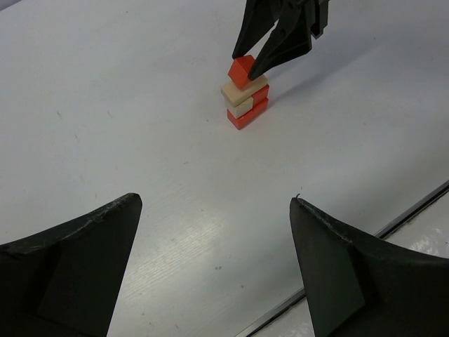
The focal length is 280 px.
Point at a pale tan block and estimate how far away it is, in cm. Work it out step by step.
Pixel: (239, 110)
Edges: (227, 108), (251, 106)
Size in pixels = √((251 - 227)² + (108 - 106)²) = 24 px
Actual size ≈ 3.5 cm
Depth = focal length · actual size / size in pixels = 280 · 3.5 / 24 = 40.8 cm
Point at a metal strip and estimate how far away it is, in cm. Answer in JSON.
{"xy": [437, 193], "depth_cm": 39.5}
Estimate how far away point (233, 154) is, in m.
0.423
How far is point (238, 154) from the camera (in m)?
0.423
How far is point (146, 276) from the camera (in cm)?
38.0
